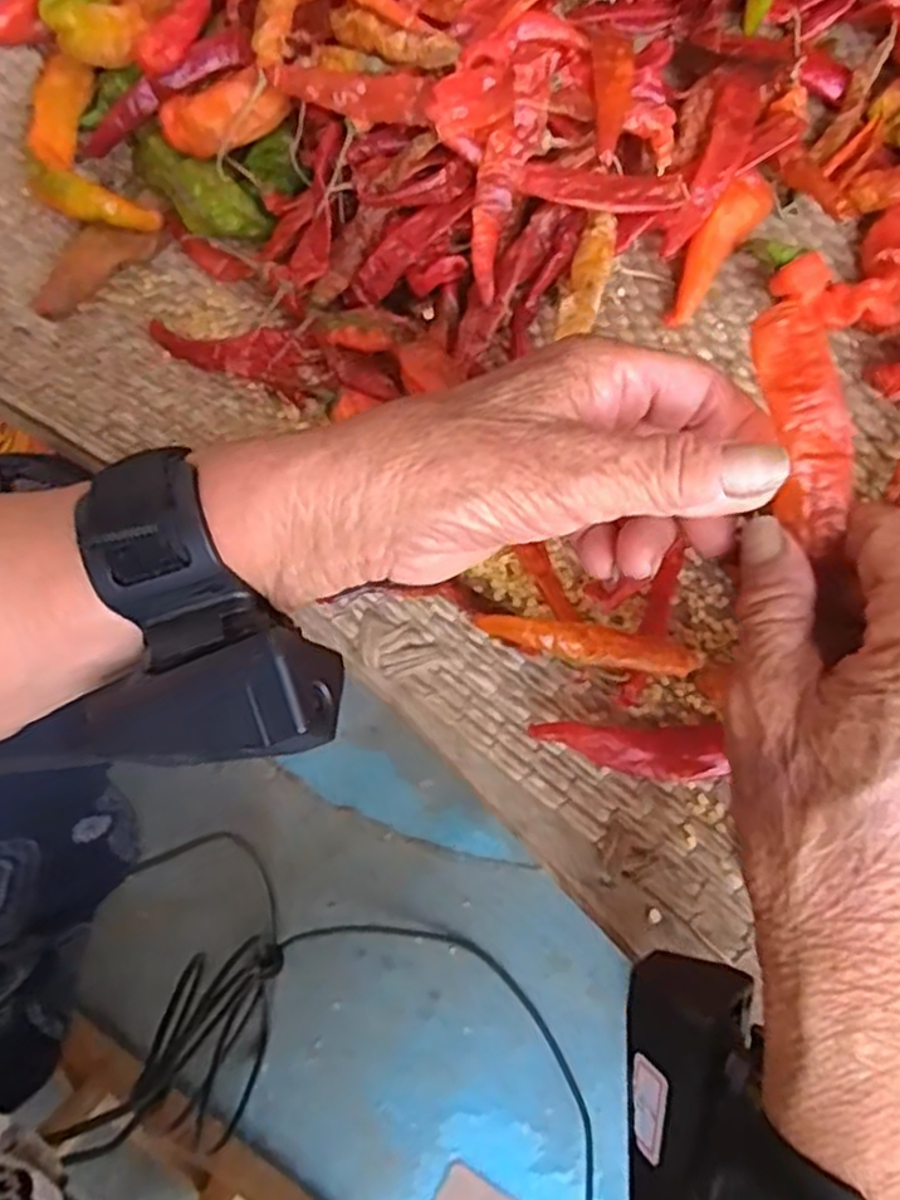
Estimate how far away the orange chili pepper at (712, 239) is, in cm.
39.4
